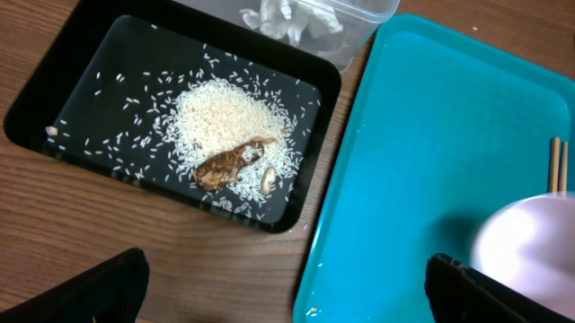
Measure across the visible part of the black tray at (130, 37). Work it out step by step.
Physical size ≈ 26.9 cm
Opposite edges: (45, 55), (318, 151)
Size in pixels = √((318 - 45)² + (151 - 55)²) = 289 px
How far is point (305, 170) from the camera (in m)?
0.304
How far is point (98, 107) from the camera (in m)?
0.295
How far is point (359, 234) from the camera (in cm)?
30.9
